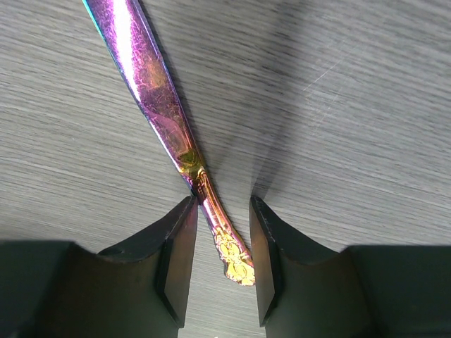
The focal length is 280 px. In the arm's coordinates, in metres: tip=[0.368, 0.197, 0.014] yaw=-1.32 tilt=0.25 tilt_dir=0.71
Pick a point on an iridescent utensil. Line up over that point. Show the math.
Iridescent utensil: pixel (121, 22)
Going straight down, the gripper lands at: (221, 202)
Offset right in the image ≈ -0.034 m
Offset up in the image ≈ 0.087 m
Image right, in the arm's axes = (cos(yaw), sin(yaw)) = (cos(-1.32), sin(-1.32)) = (0.248, -0.969)
Image up, in the arm's axes = (-sin(yaw), cos(yaw)) = (0.969, 0.248)
Move = offset right * image right + offset up * image up = -0.034 * (0.248, -0.969) + 0.087 * (0.969, 0.248) = (0.076, 0.055) m
Goal = tip + move = (0.368, 0.197) + (0.076, 0.055) = (0.444, 0.252) m
Length of the move = sqrt(0.076^2 + 0.055^2) = 0.094 m
Lined up before moving (within 0.02 m)? 0.094 >= 0.02, so no
